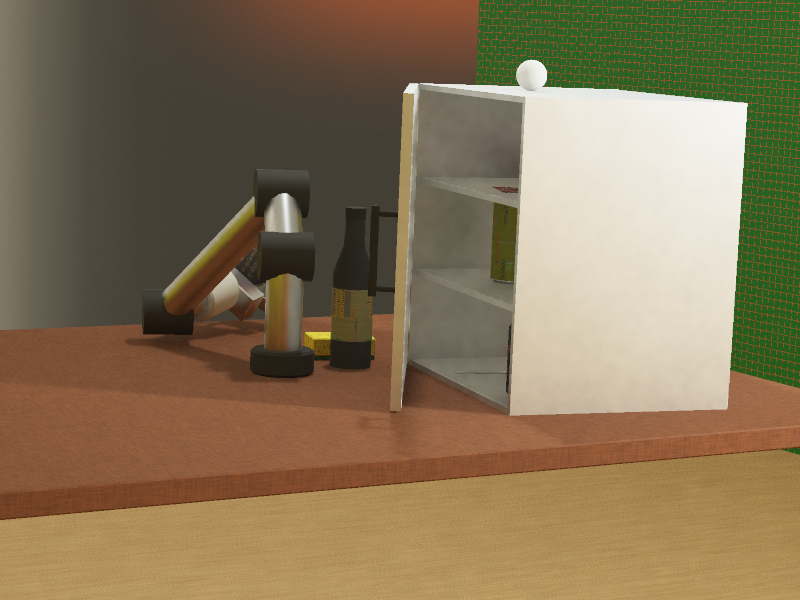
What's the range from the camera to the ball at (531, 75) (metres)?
about 2.78 m
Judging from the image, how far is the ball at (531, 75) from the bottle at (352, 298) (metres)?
about 0.41 m
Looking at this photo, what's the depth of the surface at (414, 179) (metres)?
about 2.90 m
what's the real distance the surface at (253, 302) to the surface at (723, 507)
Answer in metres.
about 3.24 m
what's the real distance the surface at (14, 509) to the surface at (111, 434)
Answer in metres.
about 0.31 m
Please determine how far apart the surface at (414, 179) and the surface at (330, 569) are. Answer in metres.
about 2.50 m
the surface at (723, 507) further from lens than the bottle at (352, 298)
yes
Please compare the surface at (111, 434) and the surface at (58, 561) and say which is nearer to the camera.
the surface at (111, 434)
